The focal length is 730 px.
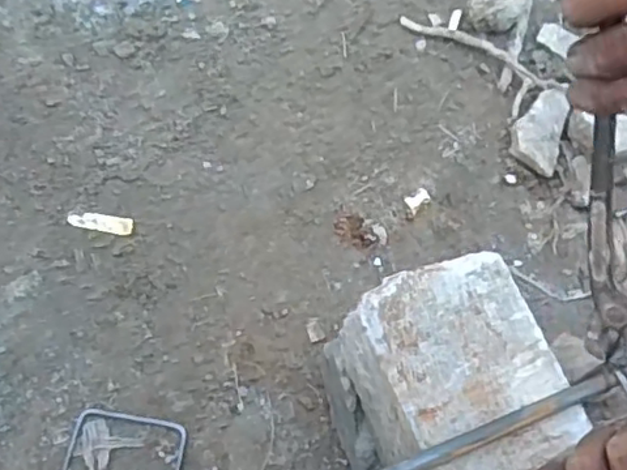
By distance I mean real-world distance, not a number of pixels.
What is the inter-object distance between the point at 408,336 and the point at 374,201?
0.878 feet

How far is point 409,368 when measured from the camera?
0.427 metres

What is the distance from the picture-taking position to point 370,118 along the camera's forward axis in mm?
722

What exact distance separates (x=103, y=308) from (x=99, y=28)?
299mm

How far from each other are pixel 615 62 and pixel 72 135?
0.522m

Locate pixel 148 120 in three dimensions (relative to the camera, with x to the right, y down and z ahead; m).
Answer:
(-0.160, -0.110, 0.710)

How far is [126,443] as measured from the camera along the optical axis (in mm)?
592

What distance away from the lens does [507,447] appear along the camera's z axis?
412 millimetres

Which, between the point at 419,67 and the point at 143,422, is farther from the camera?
the point at 419,67

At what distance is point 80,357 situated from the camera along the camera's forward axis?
2.025 feet

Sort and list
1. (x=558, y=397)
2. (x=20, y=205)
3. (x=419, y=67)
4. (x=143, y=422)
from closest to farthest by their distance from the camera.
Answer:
(x=558, y=397) < (x=143, y=422) < (x=20, y=205) < (x=419, y=67)

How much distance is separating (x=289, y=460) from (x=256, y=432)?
0.035 meters

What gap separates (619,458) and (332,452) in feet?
0.932

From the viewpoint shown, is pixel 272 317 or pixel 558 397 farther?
pixel 272 317

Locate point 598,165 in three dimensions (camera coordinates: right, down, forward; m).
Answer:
(0.150, -0.036, 0.385)

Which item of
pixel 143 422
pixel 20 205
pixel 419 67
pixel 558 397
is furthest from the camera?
pixel 419 67

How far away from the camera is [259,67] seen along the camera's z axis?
0.739 metres

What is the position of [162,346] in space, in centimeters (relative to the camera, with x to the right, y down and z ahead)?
(-13.0, 9.6, 62.4)

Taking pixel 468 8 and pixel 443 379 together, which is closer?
pixel 443 379

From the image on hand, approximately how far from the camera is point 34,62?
728mm

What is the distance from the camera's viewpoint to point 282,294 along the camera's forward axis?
64.5 centimetres

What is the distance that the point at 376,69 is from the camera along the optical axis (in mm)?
743

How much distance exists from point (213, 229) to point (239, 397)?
15.7 cm
